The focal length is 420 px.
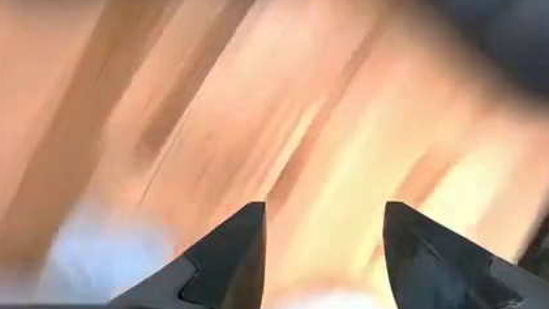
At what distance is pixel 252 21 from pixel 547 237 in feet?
1.069

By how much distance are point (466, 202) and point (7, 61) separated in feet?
1.231

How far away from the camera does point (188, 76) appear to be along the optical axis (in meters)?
0.318

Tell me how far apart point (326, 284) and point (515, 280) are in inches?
11.74

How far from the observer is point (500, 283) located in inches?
2.49

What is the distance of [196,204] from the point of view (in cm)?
32.7

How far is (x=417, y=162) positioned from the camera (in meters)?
0.353

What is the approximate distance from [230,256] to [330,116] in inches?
10.78

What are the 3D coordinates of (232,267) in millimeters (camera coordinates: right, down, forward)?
(-7, 18, 69)

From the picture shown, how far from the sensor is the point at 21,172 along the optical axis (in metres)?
0.306

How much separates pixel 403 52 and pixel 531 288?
1.011ft

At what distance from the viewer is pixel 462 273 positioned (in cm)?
6.7

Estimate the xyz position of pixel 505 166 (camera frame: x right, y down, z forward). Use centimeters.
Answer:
(20.6, 1.1, 36.6)

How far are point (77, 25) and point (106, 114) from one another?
0.065 metres

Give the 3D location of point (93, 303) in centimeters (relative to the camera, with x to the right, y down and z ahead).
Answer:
(-13.5, 11.1, 32.0)

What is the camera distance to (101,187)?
31.5cm

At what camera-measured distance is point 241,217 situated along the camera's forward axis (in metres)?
0.094

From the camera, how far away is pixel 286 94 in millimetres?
331
